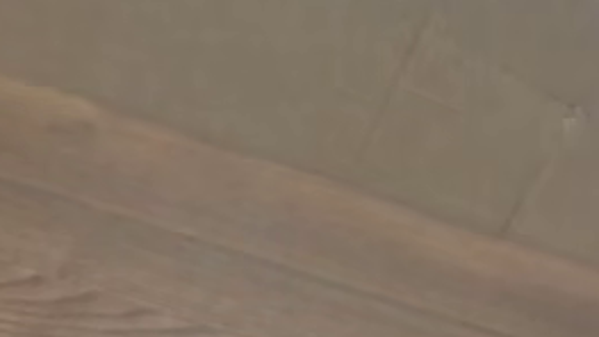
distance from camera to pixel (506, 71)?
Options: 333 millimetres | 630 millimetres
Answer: 630 millimetres
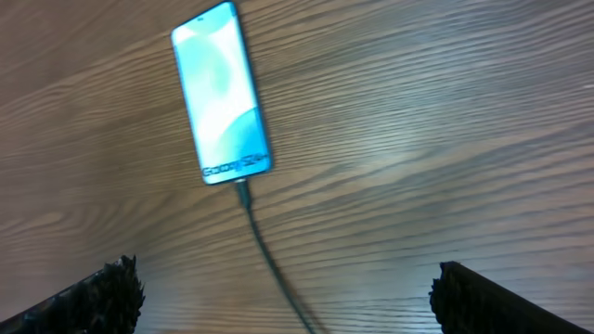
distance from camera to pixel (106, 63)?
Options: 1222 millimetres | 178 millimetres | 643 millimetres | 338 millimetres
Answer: 338 millimetres
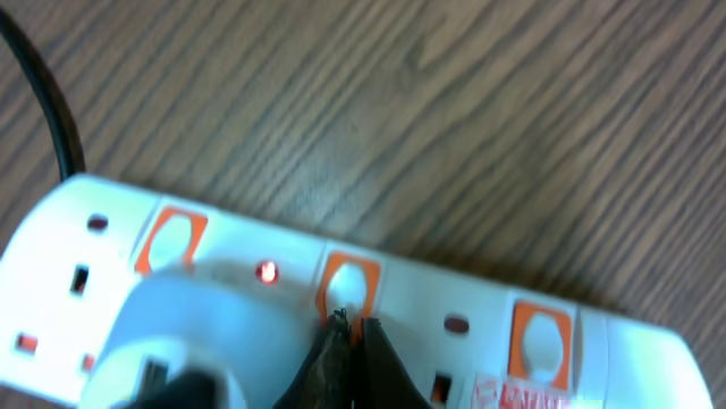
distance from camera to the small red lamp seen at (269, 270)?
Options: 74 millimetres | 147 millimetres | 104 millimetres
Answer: 104 millimetres
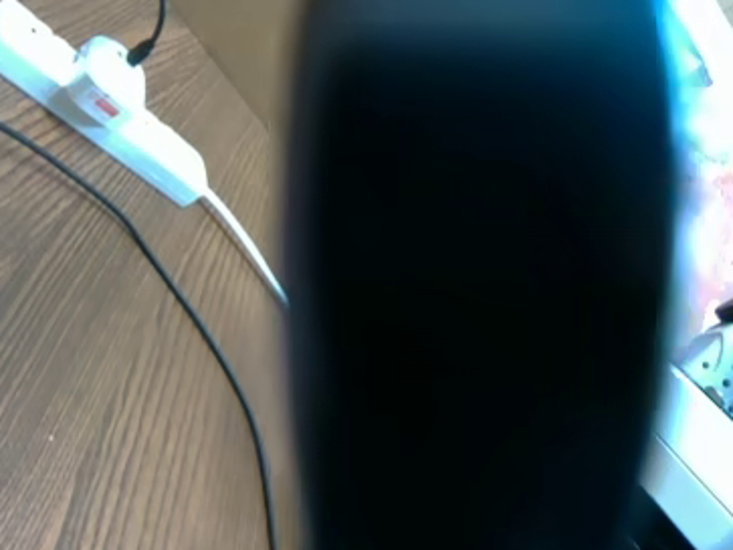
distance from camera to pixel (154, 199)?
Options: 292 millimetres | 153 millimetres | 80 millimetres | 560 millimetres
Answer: 560 millimetres
